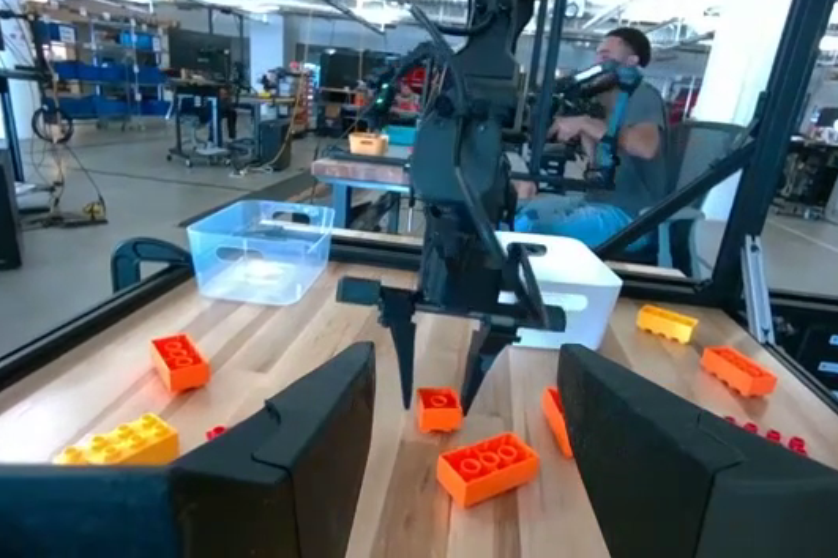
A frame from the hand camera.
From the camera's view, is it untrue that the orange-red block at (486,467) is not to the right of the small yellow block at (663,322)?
no
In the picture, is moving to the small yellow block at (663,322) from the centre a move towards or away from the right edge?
towards
